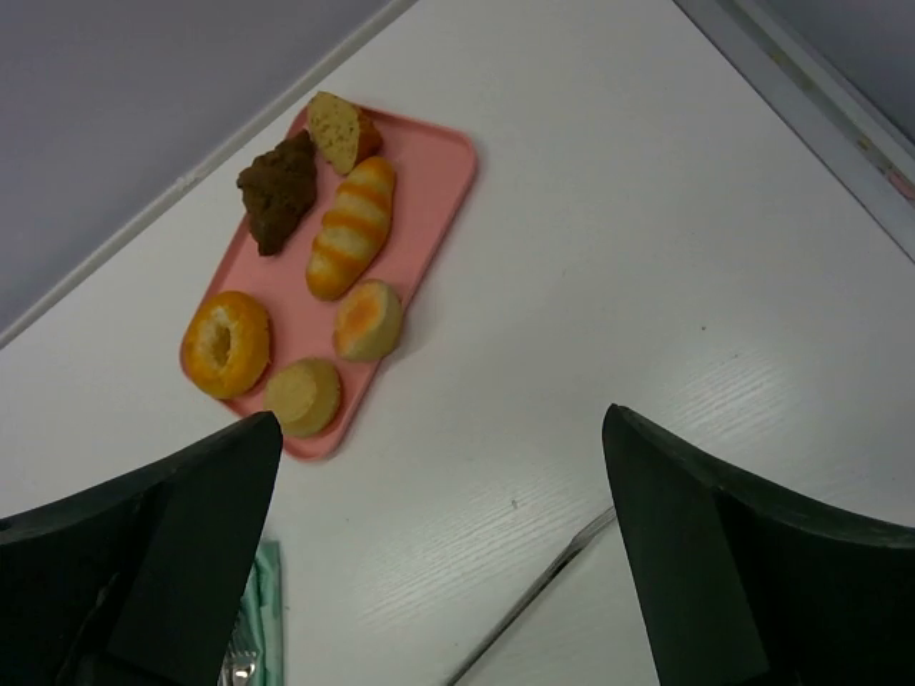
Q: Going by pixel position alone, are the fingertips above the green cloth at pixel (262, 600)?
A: Yes
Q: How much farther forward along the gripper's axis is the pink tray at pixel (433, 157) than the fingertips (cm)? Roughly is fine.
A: 36
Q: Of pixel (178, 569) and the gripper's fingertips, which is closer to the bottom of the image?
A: Pixel (178, 569)
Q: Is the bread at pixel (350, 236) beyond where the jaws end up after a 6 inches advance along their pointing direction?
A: Yes
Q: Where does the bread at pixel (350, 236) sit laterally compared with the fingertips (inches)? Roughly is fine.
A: 3 to the left
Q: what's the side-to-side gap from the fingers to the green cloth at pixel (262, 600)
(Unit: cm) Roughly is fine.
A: 15 to the left
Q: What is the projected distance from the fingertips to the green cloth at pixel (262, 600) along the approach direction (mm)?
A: 53
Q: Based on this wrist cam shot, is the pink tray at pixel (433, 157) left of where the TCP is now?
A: Yes
